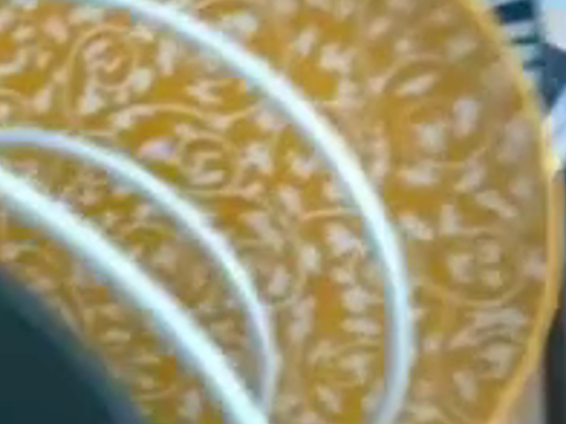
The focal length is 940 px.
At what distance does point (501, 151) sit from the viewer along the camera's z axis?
0.801ft

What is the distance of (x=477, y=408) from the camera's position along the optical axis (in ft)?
0.794

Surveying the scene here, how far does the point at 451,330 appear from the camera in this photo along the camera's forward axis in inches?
9.75

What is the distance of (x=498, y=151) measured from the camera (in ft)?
0.801

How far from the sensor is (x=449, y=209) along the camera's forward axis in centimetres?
24.8

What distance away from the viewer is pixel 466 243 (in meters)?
0.247

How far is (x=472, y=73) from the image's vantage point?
244 millimetres

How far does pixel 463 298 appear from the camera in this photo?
9.73 inches
